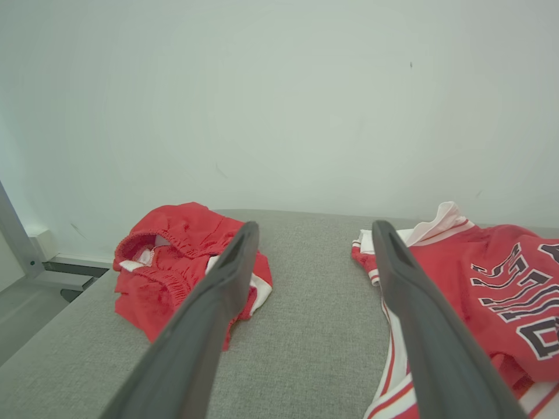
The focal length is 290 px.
The camera is separated from the surface at (x=105, y=139) by 71.3 centimetres.
Between the surface at (x=284, y=174) and the surface at (x=105, y=139), the distance is 43.6 centimetres.
The range from the camera to the surface at (x=542, y=400) is 17.7 centimetres.
In camera coordinates, the surface at (x=508, y=112) has a depth of 49.5 centimetres.
